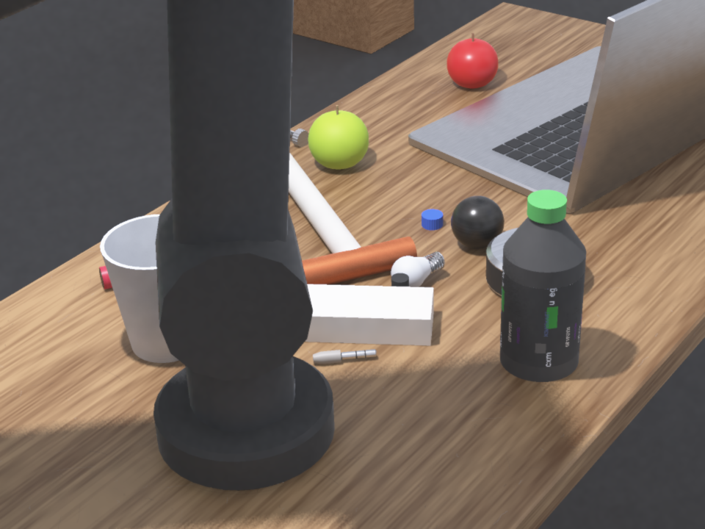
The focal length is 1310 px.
Operator: The plug at (340, 355) closer than the surface at (241, 356)?
Robot: no
Operator: Guess how far the bulb at (418, 267) is from the lens. Roughly is fine. Write numbers in words.
Robot: one hundred seventeen centimetres
Operator: Let me know the depth of the surface at (53, 252). Roughly is fine. Write numbers in words.
Robot: two hundred fifty-four centimetres
Operator: Judging from the image, how far is the block at (371, 314) from the bulb at (418, 267)? Roughly is fine. Write numbers in words.
Robot: nine centimetres
Operator: How far back from the lens is the block at (371, 314)? Roughly is fine. Write numbers in words.
Robot: one hundred ten centimetres
Operator: How much distance separates the camera from the ball at (476, 222)? Roughly is fine. Write numbers in words.
Robot: one hundred twenty-one centimetres
Operator: For this photo, is the surface at (300, 134) or the surface at (496, 239) closer to the camera?
Robot: the surface at (496, 239)
